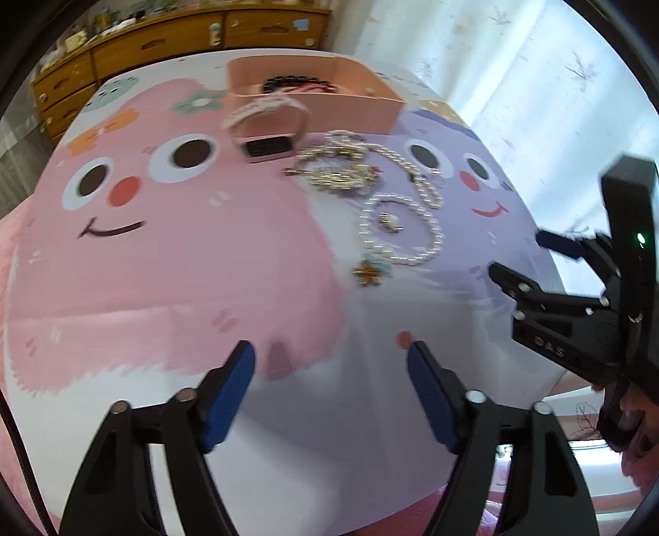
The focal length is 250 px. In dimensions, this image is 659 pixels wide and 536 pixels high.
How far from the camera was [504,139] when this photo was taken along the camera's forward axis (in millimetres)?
290

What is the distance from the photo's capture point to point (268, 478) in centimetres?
11.0

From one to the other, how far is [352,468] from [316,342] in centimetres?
8.4

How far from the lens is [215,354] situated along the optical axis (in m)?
0.132

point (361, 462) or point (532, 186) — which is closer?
point (361, 462)

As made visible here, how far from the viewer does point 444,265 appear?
0.196 meters

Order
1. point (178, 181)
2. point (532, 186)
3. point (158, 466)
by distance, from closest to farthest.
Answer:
point (158, 466) < point (178, 181) < point (532, 186)

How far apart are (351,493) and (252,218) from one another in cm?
19.7

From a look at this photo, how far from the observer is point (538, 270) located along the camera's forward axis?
239 millimetres

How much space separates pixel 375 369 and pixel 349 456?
0.193 ft

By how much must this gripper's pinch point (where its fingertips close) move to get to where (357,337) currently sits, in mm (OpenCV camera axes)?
(19, 1, 26)

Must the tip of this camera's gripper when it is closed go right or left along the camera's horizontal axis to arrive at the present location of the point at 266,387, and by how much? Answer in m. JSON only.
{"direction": "left", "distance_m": 0.035}

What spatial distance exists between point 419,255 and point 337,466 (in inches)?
6.36

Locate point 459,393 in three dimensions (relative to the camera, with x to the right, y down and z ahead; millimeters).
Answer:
(43, 37, 70)

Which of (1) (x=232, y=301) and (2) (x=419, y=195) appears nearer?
(1) (x=232, y=301)

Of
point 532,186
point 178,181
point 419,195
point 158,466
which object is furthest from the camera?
point 532,186

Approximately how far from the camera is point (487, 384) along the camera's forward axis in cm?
16.4

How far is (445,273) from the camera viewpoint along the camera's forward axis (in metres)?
0.193

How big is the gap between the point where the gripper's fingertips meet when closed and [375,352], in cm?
4.1

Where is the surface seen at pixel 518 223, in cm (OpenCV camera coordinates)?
(25.5, -7.6, 26.3)

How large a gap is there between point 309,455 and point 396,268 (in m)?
0.140

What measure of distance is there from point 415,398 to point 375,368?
0.037 m

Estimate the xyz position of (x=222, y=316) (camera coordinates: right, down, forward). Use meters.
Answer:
(-0.063, 0.022, 0.142)

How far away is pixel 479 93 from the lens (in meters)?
0.297

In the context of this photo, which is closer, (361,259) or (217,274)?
(217,274)

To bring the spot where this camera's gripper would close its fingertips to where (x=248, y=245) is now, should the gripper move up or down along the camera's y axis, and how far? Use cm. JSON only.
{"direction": "up", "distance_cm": 5.7}

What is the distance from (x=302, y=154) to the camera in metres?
0.204
